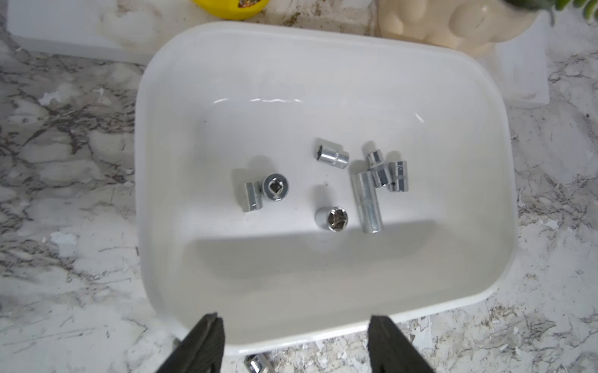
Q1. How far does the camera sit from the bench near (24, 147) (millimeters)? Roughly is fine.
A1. 161 millimetres

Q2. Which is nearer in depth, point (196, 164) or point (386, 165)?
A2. Point (196, 164)

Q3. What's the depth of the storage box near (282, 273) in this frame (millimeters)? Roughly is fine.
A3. 201 millimetres

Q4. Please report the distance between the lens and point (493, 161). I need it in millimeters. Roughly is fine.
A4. 197 millimetres

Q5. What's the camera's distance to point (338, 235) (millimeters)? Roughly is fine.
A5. 217 millimetres

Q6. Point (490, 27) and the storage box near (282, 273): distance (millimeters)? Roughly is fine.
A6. 214 millimetres

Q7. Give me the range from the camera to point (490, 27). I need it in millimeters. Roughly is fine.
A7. 167 millimetres

